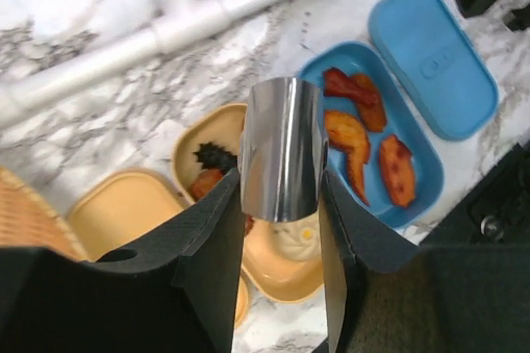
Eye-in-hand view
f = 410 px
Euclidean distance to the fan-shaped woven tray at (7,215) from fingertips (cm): 31.1
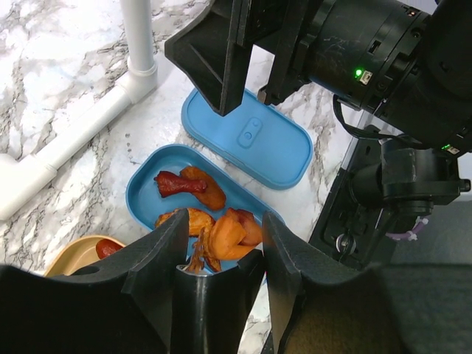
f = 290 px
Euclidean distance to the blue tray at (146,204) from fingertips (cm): 21.5
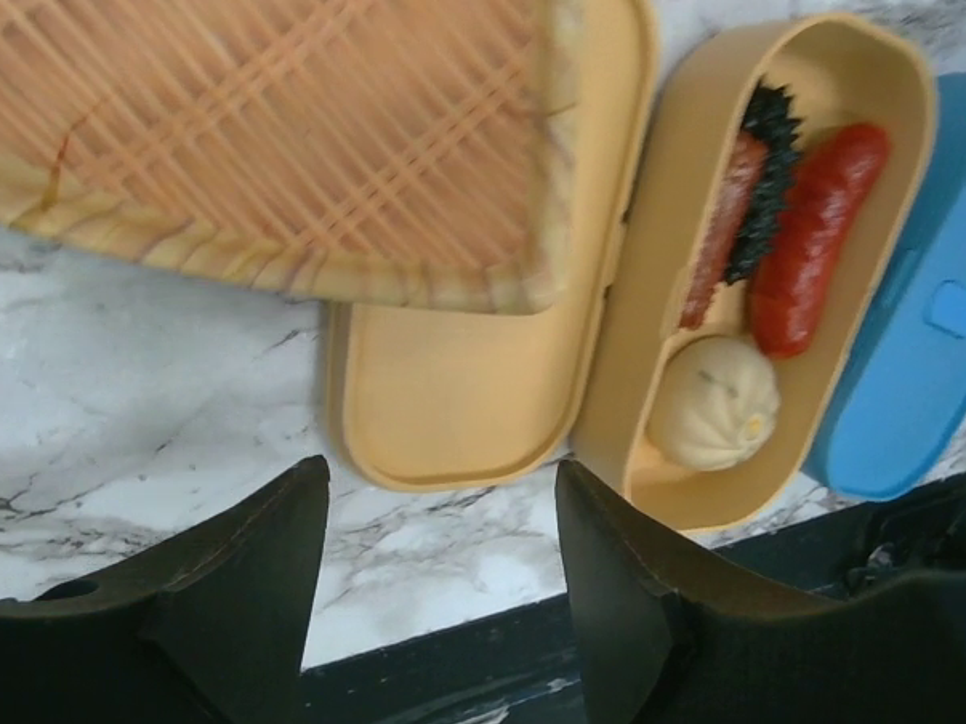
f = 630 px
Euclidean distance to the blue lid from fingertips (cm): 24.3
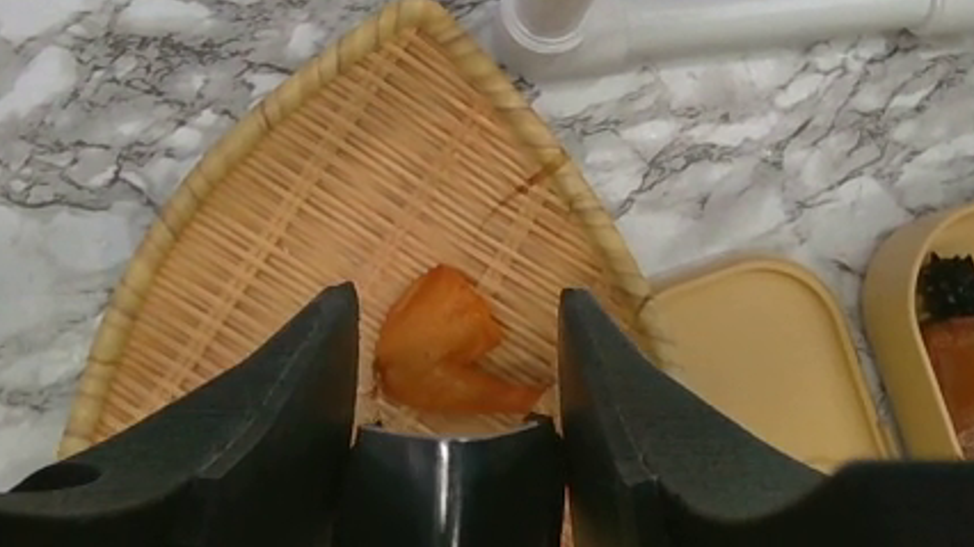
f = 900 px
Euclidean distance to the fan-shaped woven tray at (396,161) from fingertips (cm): 19.1
